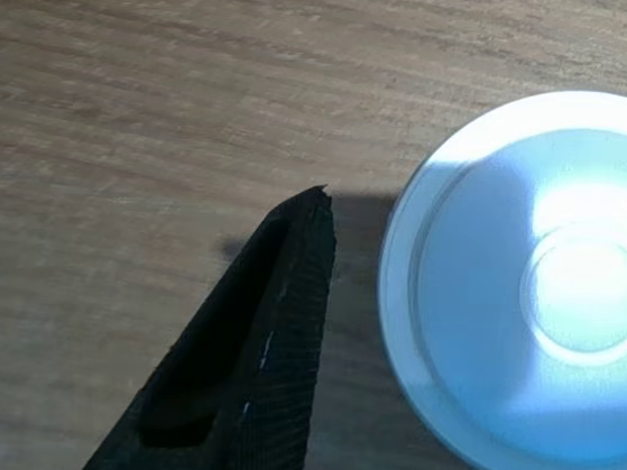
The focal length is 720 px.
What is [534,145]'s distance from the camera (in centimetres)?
13.2

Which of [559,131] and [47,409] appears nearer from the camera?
[559,131]

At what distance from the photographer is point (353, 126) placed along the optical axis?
0.656 feet

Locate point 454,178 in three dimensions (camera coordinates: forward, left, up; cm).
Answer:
(13.6, -2.7, 1.1)

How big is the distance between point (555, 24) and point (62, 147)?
140 millimetres

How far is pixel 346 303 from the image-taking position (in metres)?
0.198

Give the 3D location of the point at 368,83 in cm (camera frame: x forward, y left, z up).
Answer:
(19.9, -1.5, 4.2)

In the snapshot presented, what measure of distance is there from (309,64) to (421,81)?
0.032 metres

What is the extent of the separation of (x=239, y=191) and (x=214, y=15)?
0.050 meters

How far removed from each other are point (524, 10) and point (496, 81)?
0.022 meters

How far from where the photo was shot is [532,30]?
189 millimetres

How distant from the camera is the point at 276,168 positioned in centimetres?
20.6

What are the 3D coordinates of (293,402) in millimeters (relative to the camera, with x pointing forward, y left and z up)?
(88, 2, -19)

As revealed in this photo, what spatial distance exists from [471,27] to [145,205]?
0.336 ft

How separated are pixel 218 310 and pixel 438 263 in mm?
62

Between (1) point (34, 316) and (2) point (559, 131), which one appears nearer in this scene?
(2) point (559, 131)

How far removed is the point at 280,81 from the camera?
8.05 inches

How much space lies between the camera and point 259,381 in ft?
0.256

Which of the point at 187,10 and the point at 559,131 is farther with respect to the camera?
the point at 187,10

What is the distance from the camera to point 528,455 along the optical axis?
13.0cm

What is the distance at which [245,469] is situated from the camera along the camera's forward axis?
7.4 centimetres
